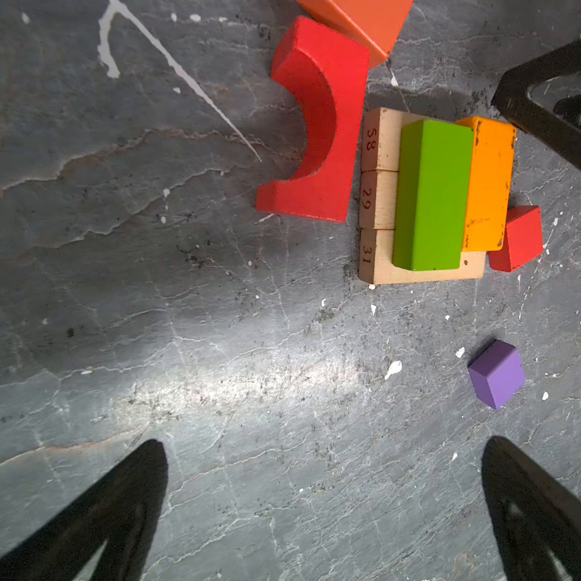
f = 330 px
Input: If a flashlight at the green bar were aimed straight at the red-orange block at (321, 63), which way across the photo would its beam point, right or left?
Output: Left
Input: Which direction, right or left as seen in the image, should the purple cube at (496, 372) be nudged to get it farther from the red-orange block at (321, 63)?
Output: Right
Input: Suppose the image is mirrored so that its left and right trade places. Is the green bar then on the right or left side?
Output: Left
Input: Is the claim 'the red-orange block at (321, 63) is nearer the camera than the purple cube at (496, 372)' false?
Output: No
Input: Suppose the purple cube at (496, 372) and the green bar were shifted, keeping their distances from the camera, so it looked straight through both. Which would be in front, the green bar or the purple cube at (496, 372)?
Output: The green bar
